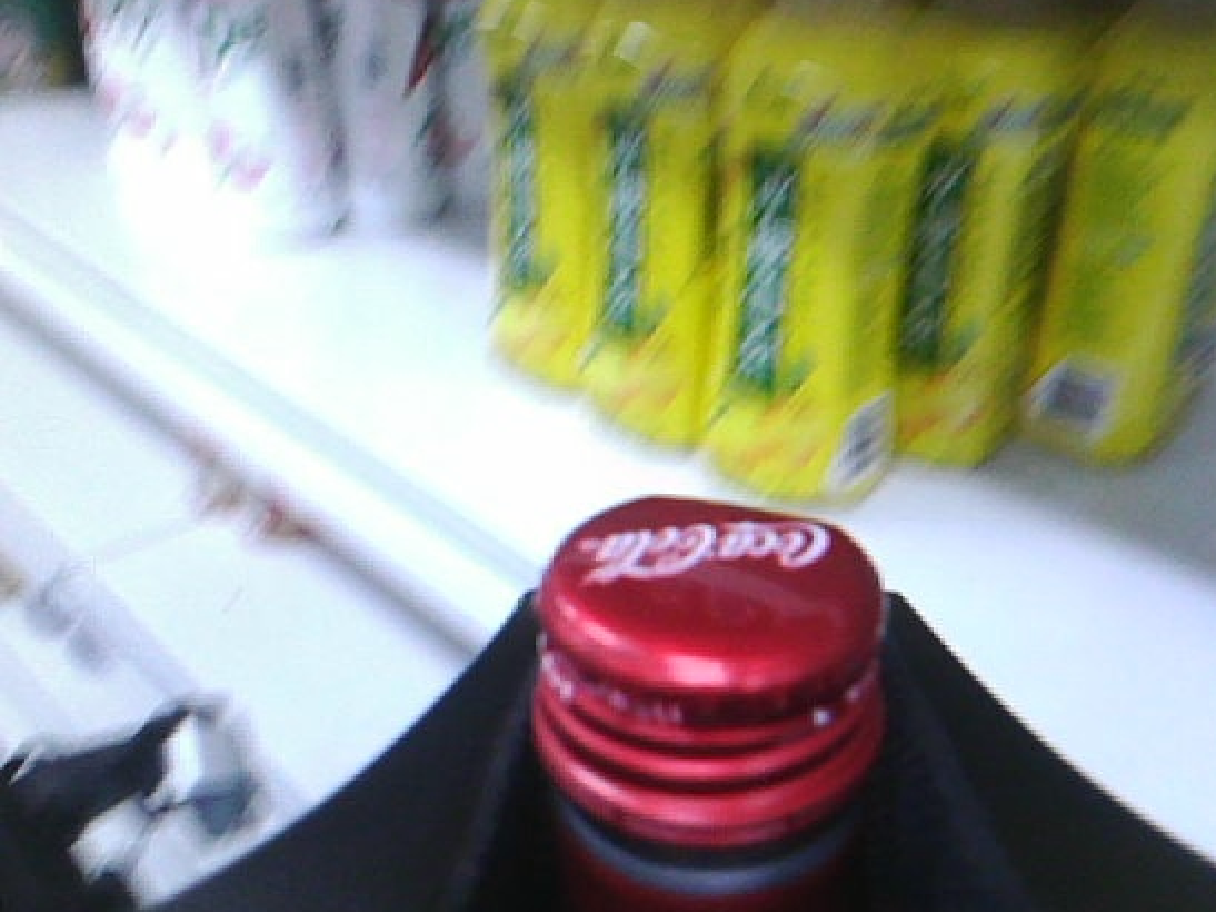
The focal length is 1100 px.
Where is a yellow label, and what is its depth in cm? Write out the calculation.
Pixel: (1183, 98)
Edge pixels: (1096, 458), (1199, 32)
Size in the image = √((1199 − 1096)² + (458 − 32)²) = 438 px
Physical size ≈ 16.6 cm
Distance from the camera = focal length × physical size ÷ size in the image = 1100 × 16.6 ÷ 438 = 41.7 cm
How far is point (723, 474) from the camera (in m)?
0.417
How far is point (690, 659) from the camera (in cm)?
8.1
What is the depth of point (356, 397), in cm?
50.0
